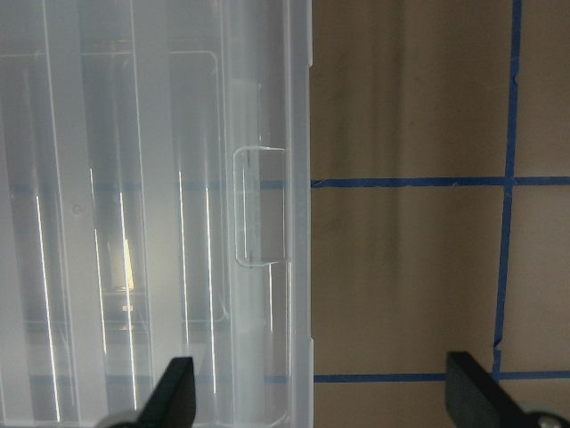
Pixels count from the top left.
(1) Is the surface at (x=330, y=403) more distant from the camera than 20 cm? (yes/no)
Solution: yes
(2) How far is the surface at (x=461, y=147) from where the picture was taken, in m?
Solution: about 0.470 m
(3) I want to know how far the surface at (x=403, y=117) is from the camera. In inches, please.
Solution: about 18.3 in
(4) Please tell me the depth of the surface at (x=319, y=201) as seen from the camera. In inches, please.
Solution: about 18.9 in
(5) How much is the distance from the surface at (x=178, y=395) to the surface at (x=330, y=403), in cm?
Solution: about 43.9 cm
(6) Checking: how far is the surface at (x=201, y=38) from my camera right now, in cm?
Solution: about 39.8 cm
